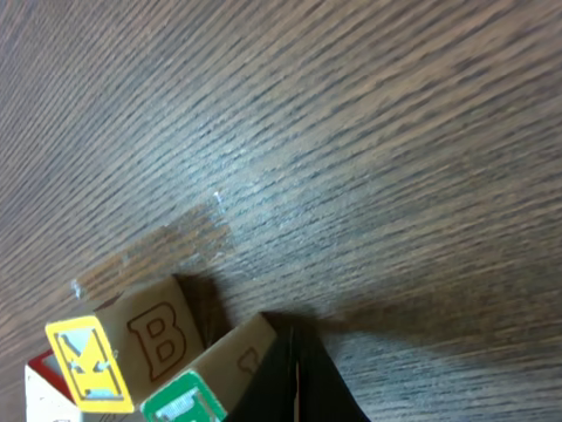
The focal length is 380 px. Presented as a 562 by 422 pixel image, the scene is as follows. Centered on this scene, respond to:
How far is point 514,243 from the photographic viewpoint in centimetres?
7.7

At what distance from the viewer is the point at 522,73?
7.0 centimetres

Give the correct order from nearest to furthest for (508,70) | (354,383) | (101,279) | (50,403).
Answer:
(508,70) → (354,383) → (50,403) → (101,279)

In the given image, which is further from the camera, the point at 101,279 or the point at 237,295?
the point at 101,279

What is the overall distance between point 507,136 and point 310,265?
0.183 ft

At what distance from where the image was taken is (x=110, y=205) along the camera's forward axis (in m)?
0.138

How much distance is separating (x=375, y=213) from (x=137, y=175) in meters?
0.080

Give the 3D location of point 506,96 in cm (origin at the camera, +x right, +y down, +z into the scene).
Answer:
(4.4, -2.2, 7.2)

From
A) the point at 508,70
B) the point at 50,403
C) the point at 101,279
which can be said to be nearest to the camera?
the point at 508,70

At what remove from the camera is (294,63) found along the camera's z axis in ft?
0.303

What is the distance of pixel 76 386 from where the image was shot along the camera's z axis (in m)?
0.117

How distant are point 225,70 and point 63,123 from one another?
7.5cm

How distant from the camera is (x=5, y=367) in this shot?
0.213 metres

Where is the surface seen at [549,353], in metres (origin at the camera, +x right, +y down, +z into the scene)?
(0.058, 0.030, 0.078)

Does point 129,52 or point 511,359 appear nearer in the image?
point 511,359

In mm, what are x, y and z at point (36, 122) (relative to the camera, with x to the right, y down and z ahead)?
(-94, -34, 149)

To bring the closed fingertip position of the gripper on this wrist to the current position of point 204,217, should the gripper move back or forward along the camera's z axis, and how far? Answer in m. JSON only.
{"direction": "forward", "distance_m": 0.023}

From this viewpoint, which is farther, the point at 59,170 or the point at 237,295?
the point at 59,170

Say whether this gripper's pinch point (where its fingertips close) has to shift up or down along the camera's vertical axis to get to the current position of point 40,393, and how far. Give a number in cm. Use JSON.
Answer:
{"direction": "down", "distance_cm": 2.8}

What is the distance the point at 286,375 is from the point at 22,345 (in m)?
0.187

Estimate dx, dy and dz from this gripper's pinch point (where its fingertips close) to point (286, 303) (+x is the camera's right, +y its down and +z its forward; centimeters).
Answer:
(-0.2, -0.8, 1.5)

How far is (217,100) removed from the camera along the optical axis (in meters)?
0.106

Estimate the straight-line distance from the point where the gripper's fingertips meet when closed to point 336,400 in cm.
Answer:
3.5

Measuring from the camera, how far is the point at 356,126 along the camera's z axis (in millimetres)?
88

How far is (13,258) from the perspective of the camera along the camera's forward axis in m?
0.181
